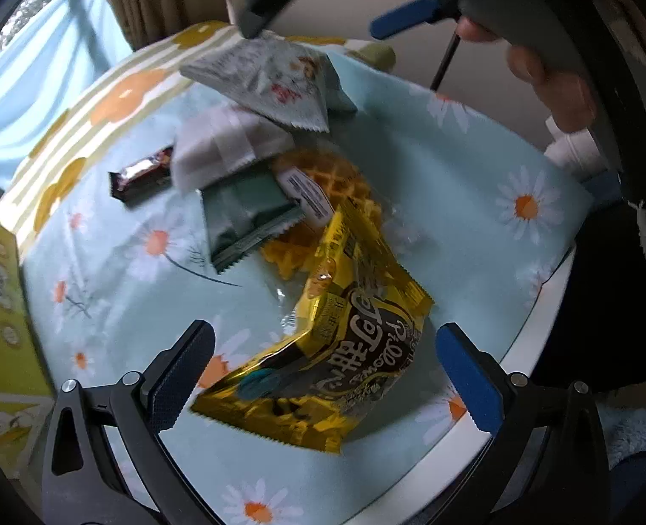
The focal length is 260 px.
Q: Let me know the depth of the gold bag near column 326, row 350. I need it in millimeters.
A: around 92 mm
Q: dist the waffle pack near column 330, row 175 to the point at column 535, row 163, in millimeters?
A: around 141 mm
Q: Report the depth value at the daisy-print cloth near column 433, row 167. I need it in millimeters.
A: around 174 mm
Q: Tell me how far it is between the dark green pack near column 245, row 213 and the daisy-print cloth near column 433, row 167. I need it in millimeters.
A: around 139 mm
Q: Kindly provide the distance between the gold bag near column 326, row 350 and the white pack near column 224, row 145. I need it in millimeters.
A: around 126 mm
Q: What's the distance to the dark green pack near column 245, row 213 from the camera position, in millimeters?
A: around 126 mm
Q: How far does the camera sit from the white pack near column 224, row 145, in millimeters?
A: around 136 mm
Q: Could you tell me how far apart the point at column 241, row 410 and the point at column 206, row 184 really are, in millimeters?
A: around 125 mm
